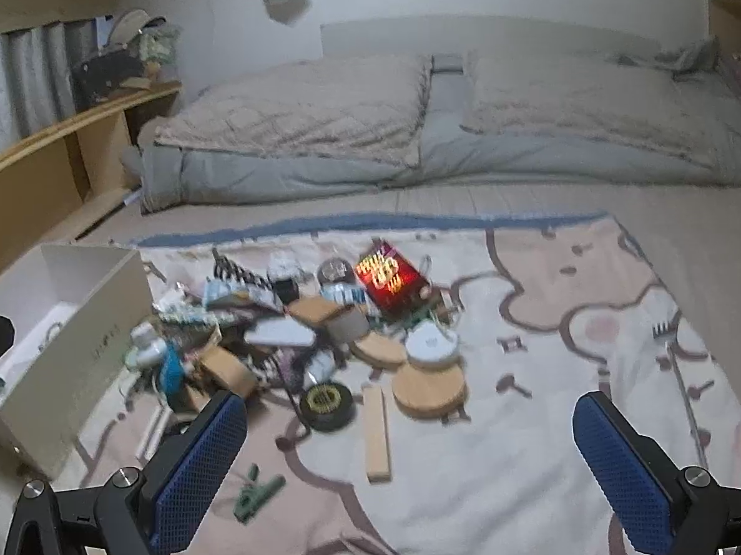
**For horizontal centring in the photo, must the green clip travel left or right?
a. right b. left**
a

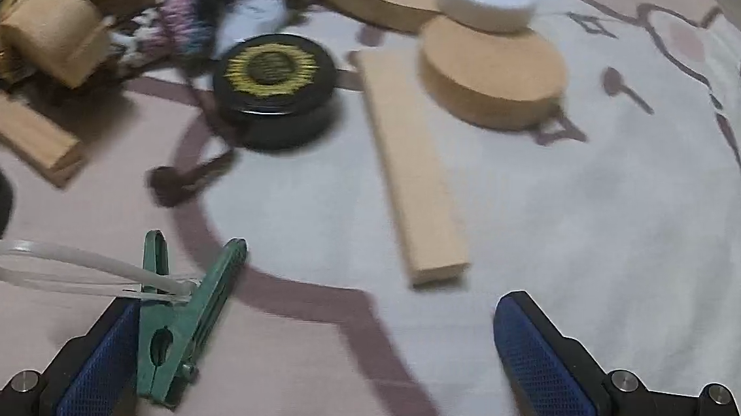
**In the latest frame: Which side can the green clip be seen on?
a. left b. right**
a

